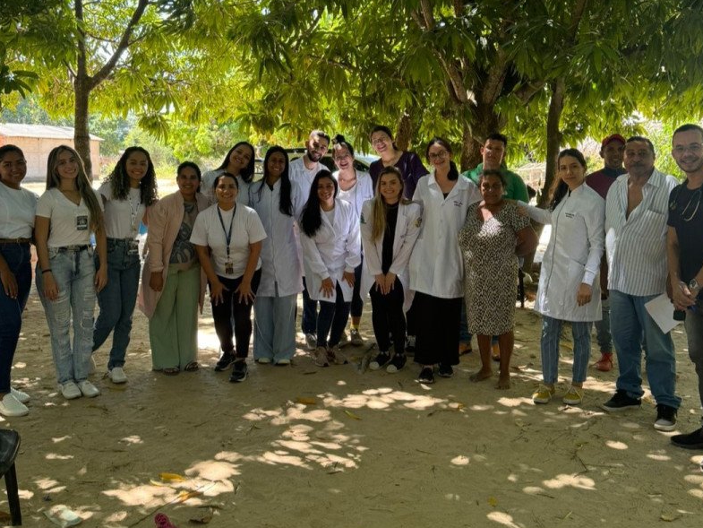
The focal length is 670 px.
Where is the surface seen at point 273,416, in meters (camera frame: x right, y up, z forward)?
(-0.52, -1.01, 4.46)

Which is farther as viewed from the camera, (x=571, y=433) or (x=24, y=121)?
(x=24, y=121)

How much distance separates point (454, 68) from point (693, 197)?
132 inches

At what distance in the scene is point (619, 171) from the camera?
5.50 meters

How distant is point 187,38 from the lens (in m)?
7.51

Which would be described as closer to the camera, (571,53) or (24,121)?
(571,53)

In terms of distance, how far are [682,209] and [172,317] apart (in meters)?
3.67

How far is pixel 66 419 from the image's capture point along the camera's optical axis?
4347 mm

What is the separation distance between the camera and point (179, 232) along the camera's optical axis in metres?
5.12

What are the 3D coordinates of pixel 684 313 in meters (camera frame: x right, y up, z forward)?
(1.87, -0.28, 3.73)

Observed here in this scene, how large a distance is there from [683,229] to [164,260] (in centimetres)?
354

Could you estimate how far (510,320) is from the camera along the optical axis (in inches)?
190

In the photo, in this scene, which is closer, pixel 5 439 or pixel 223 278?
pixel 5 439

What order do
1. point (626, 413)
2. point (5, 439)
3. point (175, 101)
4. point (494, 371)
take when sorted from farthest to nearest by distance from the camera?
point (175, 101) > point (494, 371) > point (626, 413) > point (5, 439)

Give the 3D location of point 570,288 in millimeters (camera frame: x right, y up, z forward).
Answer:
(1467, -162, 4480)

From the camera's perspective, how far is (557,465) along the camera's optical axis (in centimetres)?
371

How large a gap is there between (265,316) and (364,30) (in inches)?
139

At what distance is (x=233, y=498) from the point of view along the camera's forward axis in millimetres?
3338

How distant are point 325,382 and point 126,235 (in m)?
1.84

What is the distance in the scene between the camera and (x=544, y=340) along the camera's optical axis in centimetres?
467

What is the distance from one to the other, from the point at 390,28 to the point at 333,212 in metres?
2.81

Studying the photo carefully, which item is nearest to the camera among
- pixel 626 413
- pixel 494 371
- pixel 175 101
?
pixel 626 413

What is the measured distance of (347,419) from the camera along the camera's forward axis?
175 inches
